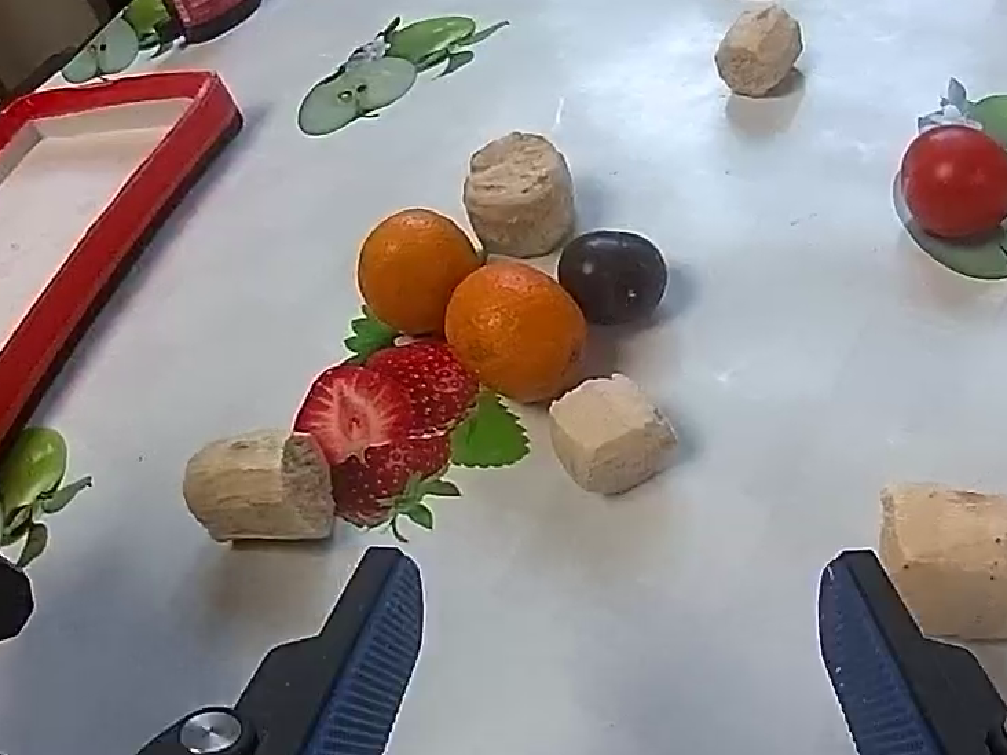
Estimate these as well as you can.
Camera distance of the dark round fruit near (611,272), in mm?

214

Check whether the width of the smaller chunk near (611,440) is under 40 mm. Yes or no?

Yes

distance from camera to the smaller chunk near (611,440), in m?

0.183

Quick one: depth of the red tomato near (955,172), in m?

0.208

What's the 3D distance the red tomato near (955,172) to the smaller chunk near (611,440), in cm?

11.5

